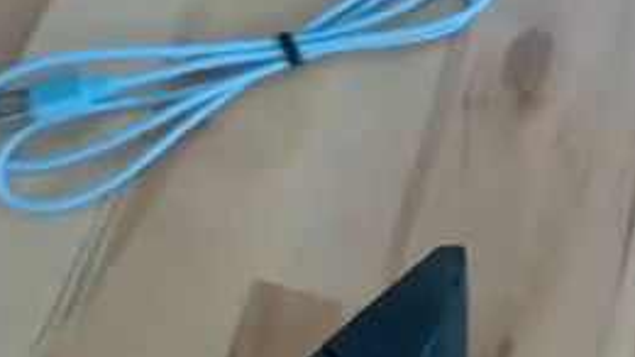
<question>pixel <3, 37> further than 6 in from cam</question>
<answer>Yes.</answer>
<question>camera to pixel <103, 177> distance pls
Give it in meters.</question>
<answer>I'd estimate 0.262 m.</answer>
